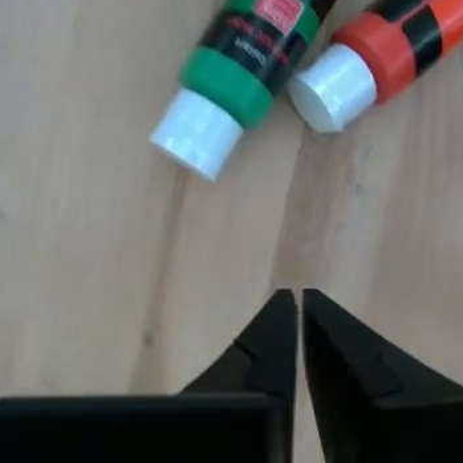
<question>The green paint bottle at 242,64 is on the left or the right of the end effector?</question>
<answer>left</answer>
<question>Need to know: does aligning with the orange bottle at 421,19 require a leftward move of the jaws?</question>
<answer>no</answer>
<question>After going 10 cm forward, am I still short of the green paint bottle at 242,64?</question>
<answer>no</answer>
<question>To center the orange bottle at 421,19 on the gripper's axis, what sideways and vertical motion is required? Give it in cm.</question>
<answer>4.9 cm right, 7.4 cm up</answer>
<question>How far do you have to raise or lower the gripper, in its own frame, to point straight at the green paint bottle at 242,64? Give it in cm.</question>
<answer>5.8 cm up</answer>
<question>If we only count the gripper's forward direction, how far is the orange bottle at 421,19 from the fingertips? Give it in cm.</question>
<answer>7.2 cm</answer>
